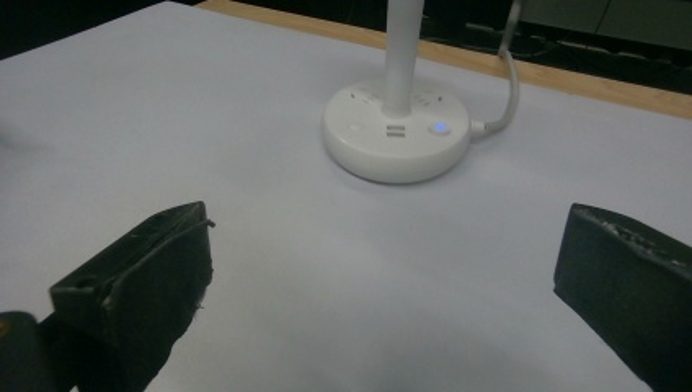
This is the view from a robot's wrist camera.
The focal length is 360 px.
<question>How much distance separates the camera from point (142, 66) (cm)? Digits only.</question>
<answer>41.1</answer>
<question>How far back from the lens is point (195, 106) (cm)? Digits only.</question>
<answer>34.8</answer>
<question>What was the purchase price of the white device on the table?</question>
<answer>The photo cannot show that.</answer>
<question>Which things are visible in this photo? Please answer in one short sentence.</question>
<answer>The photo shows a white round base with a pole and a cable, a white surface with a wooden edge, and two dark gripper fingers.</answer>
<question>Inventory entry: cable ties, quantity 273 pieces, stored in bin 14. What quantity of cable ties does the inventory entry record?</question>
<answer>273 pieces</answer>
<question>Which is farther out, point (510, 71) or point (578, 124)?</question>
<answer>point (510, 71)</answer>
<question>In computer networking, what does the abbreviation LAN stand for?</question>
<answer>Local area network</answer>
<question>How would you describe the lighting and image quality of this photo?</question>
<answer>Rather dim and slightly grainy.</answer>
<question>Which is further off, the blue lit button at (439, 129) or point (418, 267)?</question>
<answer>blue lit button at (439, 129)</answer>
